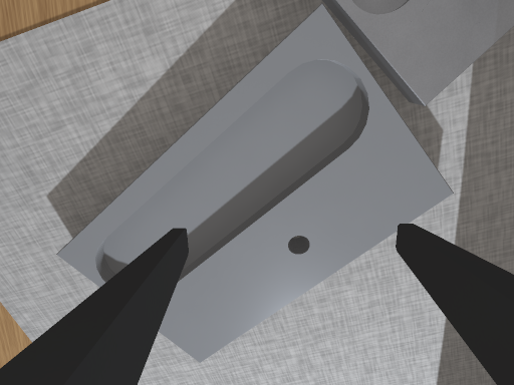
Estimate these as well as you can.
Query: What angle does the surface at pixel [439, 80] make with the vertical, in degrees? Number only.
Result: 90
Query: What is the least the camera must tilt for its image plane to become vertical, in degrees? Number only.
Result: 68
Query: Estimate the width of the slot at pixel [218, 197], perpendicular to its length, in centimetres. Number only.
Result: 5
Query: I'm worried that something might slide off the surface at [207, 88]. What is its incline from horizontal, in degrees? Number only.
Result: 0
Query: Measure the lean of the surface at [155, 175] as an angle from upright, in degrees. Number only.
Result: 90
